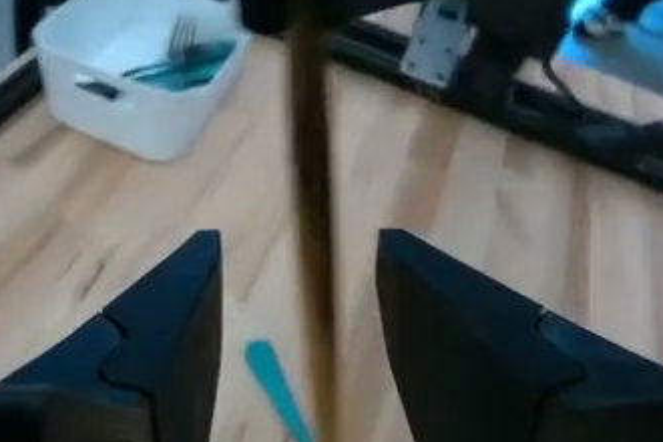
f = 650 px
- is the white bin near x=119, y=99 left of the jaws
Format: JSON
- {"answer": true}
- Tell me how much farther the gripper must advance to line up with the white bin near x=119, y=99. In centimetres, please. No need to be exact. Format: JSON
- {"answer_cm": 41}
